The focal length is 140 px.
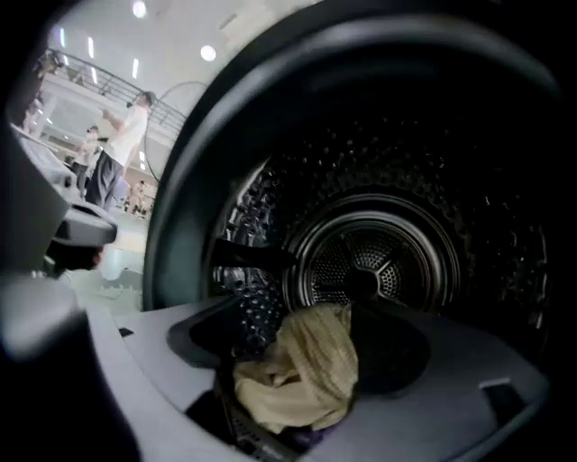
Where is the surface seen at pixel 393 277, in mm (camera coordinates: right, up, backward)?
(317, -148, -349)

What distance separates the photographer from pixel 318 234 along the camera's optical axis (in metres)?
0.476

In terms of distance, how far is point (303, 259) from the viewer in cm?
48.9

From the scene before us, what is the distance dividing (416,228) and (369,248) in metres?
0.162

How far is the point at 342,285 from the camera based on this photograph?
42.3 centimetres

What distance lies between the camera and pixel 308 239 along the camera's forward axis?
0.486 meters

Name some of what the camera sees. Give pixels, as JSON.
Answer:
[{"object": "drum", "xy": [270, 207]}, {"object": "cloth", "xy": [306, 369]}]

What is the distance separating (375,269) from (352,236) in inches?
5.07

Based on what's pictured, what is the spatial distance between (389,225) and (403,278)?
17.3 cm

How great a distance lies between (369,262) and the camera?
15.61 inches

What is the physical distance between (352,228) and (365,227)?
0.045 m

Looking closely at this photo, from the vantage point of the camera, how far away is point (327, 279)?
1.492 ft

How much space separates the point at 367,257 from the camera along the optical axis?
1.322 feet

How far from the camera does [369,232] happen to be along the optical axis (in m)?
0.411

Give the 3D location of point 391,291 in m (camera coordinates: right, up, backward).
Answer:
(0.310, -0.189, -0.341)
